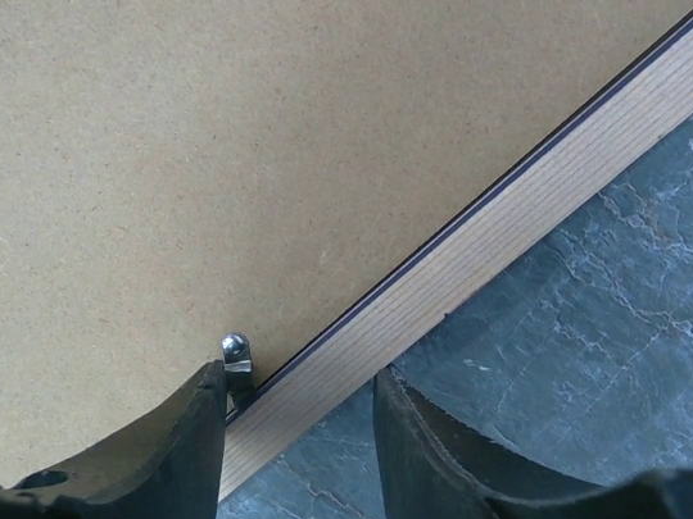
In the pointing direction, the distance still to close between the jaws and the small metal clip seen at (236, 350) is 6 millimeters.
With respect to the gripper tips, the lateral displacement of the small metal clip seen at (236, 350) is 18 millimeters to the left.
